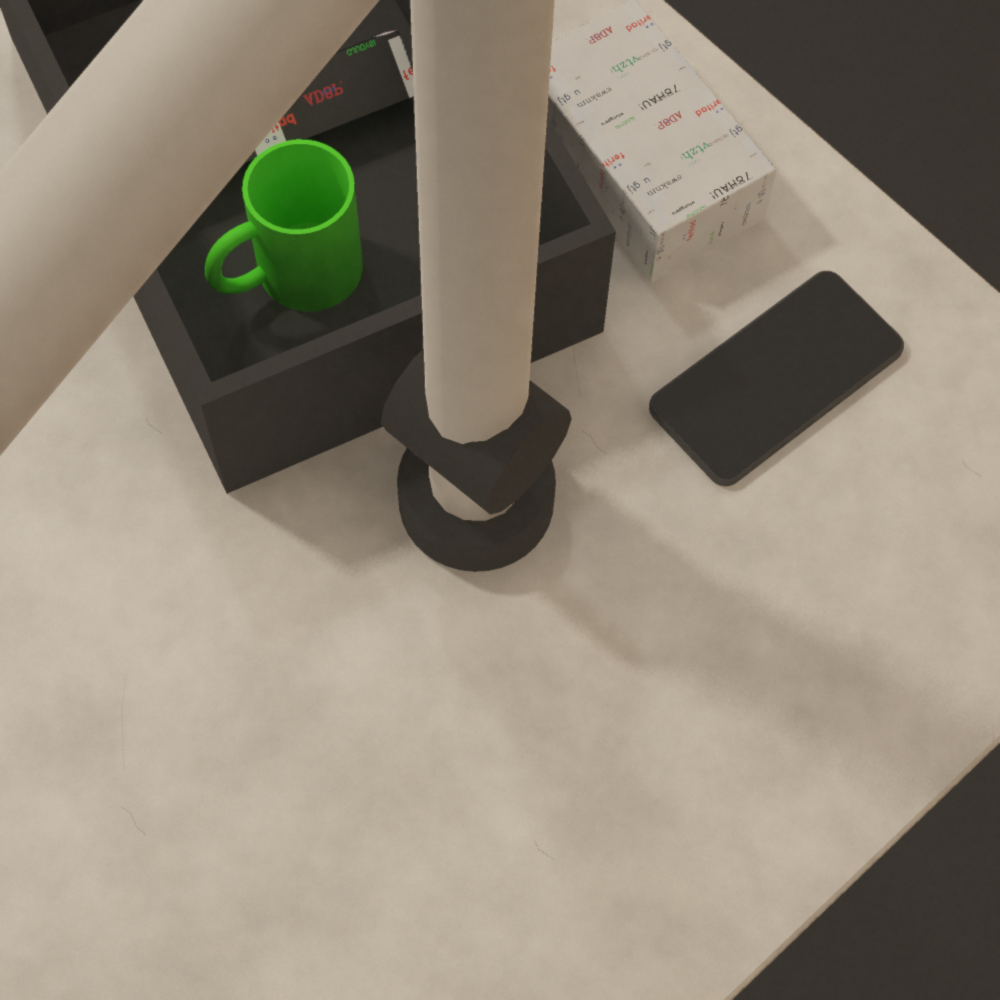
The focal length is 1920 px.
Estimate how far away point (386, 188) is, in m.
1.26
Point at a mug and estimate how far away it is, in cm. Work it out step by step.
Pixel: (296, 202)
Edge pixels: (276, 300), (312, 141)
Size in the image = sqrt((312 - 276)^2 + (300 - 141)^2) = 163 px
Actual size: about 10.7 cm
Distance = focal length * actual size / size in the image = 1920 * 10.7 / 163 = 126.0 cm
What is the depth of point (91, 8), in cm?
130.7
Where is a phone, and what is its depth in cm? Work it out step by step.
Pixel: (775, 377)
Edge pixels: (741, 330), (812, 423)
Size in the image = sqrt((812 - 741)^2 + (423 - 330)^2) = 117 px
Actual size: about 7.6 cm
Distance = focal length * actual size / size in the image = 1920 * 7.6 / 117 = 124.7 cm
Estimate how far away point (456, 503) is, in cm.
111.4
